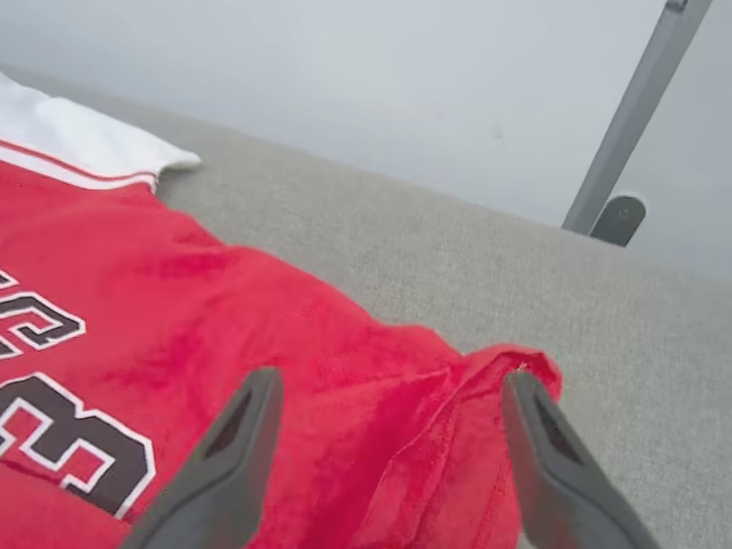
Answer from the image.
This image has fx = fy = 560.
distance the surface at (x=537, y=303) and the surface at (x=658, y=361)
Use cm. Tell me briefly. I get 7.8 cm.
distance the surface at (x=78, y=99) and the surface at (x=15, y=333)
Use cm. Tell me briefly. I get 25.9 cm.
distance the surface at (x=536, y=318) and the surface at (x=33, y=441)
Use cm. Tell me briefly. I get 26.3 cm.
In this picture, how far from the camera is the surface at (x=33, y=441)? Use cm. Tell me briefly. The surface at (x=33, y=441) sits about 22.9 cm away.
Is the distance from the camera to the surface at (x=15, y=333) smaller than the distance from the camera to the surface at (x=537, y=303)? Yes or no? Yes.
